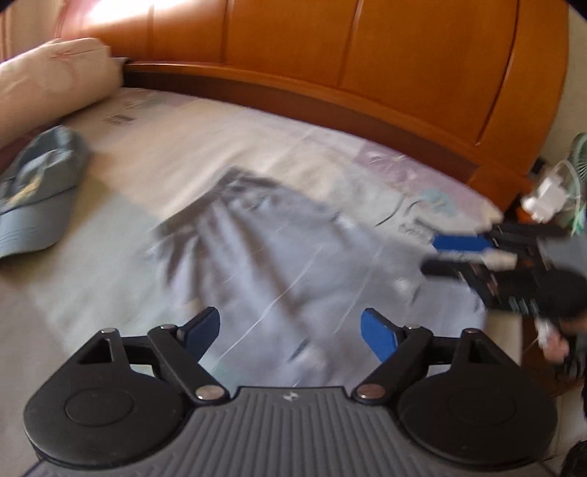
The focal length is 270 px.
Input: Which is nearer in depth, point x=155, y=340 or the wooden headboard at x=367, y=55?
A: the wooden headboard at x=367, y=55 B: point x=155, y=340
Output: B
Input: depth of point x=517, y=211 relative to point x=116, y=292, how much more
A: 6.1 inches B: 9.5 inches
Output: A
Input: What's the camera's distance to point x=338, y=328?
A: 8.1 inches B: 4.1 inches
Output: A
Input: Let me know the depth of point x=494, y=296.
A: 5.7 inches B: 4.1 inches
Output: A
Input: Report the depth value at point x=87, y=82.
A: 27.7 inches B: 9.2 inches C: 5.3 inches D: 16.0 inches
Output: D
